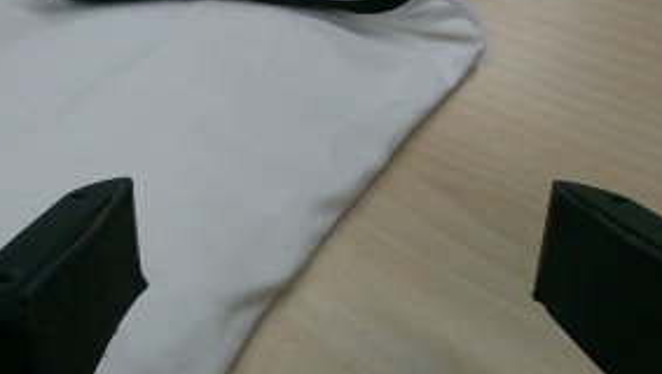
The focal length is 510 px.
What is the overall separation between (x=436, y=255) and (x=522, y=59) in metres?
0.094

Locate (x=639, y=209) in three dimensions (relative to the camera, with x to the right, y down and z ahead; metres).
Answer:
(0.050, 0.004, 0.086)

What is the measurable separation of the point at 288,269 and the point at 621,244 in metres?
0.087

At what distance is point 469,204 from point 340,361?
0.063 metres

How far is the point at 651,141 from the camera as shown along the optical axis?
0.177m

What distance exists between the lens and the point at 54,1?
0.698ft

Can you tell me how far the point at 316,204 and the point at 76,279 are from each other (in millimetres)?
94

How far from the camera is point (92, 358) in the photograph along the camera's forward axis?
2.98 inches

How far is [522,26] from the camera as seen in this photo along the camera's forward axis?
209mm

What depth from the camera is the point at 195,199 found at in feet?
0.517

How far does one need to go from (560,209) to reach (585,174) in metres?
0.086

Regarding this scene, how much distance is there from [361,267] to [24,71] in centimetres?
15.1

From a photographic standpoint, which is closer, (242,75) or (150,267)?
(150,267)

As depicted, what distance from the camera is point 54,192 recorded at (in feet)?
0.516

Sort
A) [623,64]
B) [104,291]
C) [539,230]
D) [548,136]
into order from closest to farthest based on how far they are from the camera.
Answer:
1. [104,291]
2. [539,230]
3. [548,136]
4. [623,64]

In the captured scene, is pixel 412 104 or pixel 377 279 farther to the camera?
pixel 412 104

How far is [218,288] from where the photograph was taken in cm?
14.1

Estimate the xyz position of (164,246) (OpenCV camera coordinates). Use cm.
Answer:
(-5.0, 1.8, 14.8)

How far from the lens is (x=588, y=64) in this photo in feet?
0.648

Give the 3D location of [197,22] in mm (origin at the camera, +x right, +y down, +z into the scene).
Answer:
(-56, -69, 206)

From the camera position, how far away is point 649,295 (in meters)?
0.076

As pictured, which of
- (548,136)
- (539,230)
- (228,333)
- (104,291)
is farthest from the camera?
(548,136)

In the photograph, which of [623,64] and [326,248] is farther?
[623,64]
